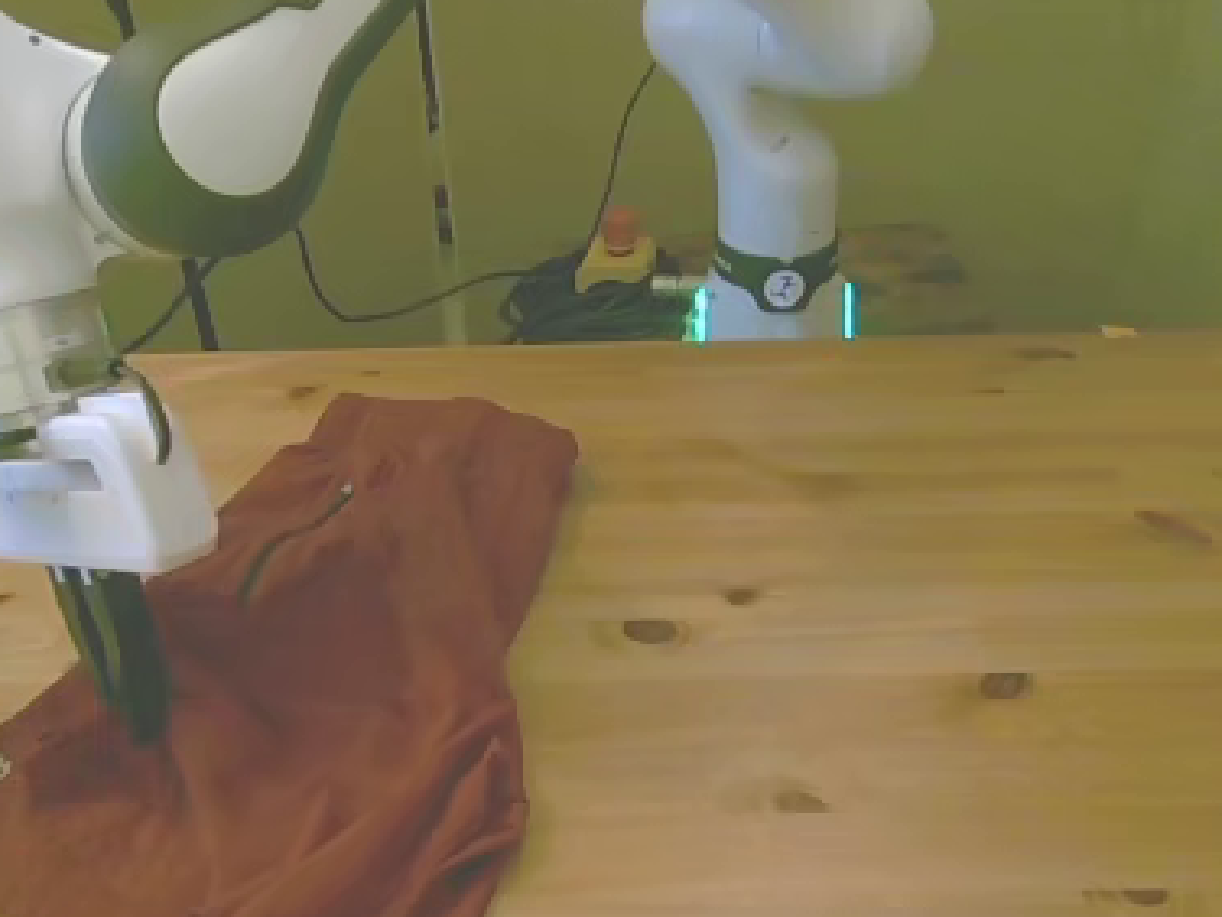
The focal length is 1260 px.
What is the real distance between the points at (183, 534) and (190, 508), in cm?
1.2
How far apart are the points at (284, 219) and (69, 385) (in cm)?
12.7
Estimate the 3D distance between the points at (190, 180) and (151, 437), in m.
0.111
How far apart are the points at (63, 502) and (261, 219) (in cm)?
16.5
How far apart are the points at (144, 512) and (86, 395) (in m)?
0.067
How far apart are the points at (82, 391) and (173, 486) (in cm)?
6.4
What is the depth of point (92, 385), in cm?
56.1
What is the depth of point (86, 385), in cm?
56.5
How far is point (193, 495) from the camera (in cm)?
55.7
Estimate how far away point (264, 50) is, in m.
0.533
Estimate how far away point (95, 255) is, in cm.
59.8
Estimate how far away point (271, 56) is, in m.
0.534
